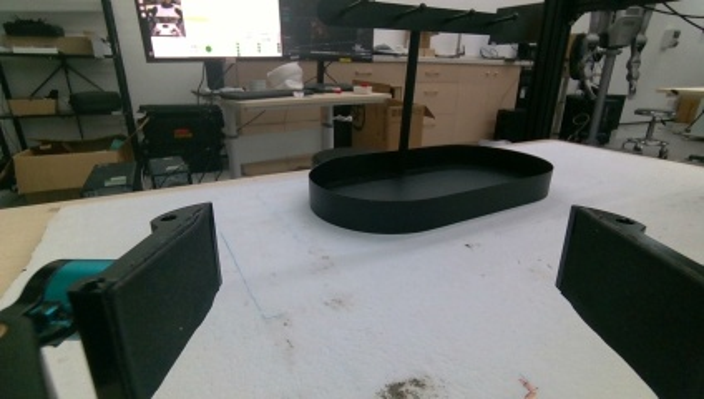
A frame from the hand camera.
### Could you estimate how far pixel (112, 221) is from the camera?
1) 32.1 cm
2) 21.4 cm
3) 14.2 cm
1

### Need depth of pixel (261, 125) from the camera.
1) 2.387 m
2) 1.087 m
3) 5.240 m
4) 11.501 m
1

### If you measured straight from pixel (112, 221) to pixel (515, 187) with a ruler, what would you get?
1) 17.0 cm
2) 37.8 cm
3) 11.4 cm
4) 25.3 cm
2

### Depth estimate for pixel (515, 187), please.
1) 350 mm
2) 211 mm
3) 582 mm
1

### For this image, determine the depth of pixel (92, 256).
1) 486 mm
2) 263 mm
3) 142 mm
2

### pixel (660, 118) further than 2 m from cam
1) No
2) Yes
2

